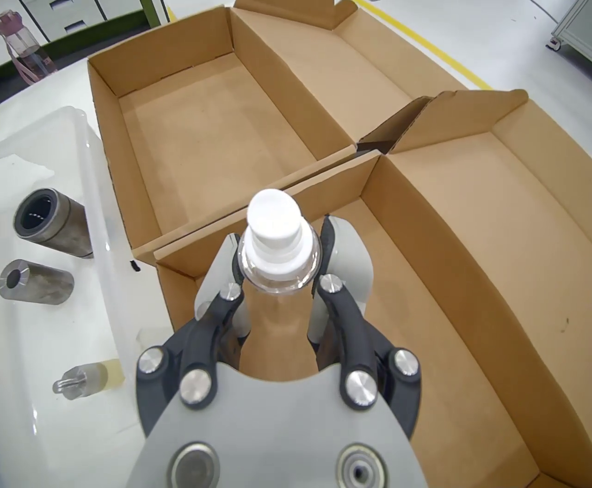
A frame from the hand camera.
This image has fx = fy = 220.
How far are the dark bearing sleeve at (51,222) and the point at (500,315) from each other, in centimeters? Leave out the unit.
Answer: 36.7
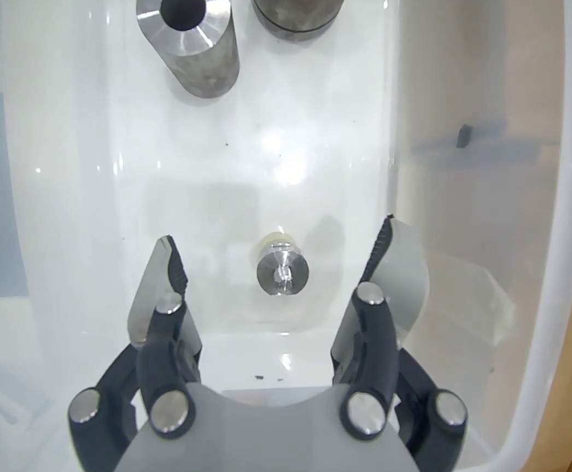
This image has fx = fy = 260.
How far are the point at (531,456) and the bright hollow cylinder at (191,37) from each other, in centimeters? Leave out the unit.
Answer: 40.5
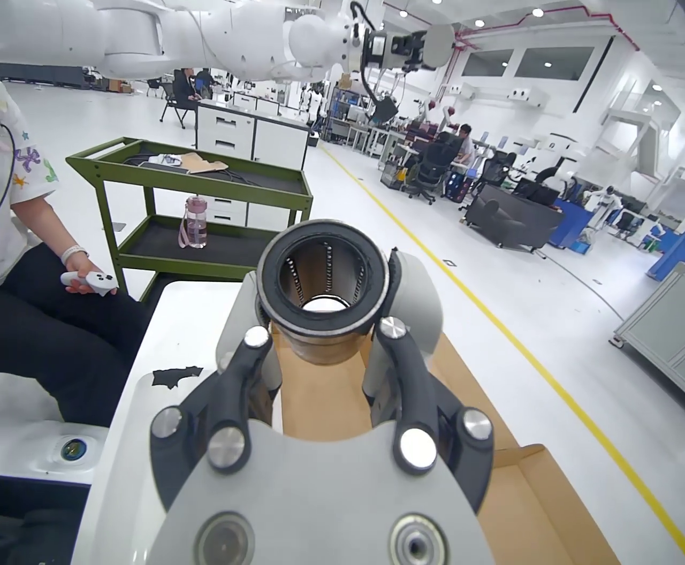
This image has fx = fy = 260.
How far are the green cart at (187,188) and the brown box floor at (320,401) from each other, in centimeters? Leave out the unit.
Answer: 69.8
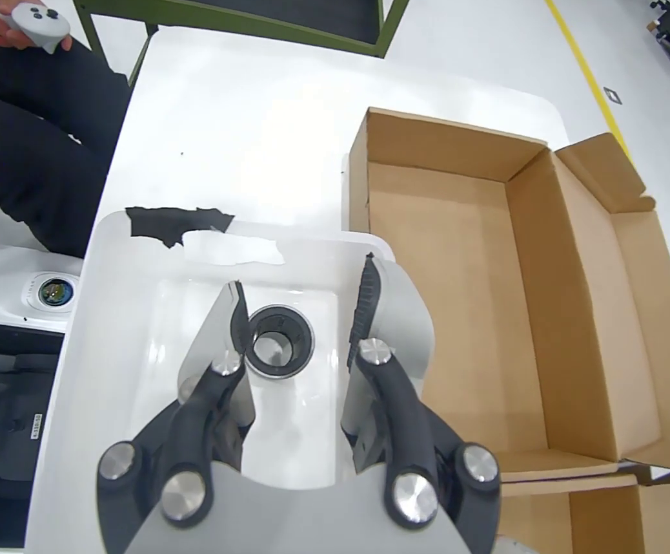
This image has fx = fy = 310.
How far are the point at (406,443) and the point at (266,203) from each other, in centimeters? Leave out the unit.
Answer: 28.8
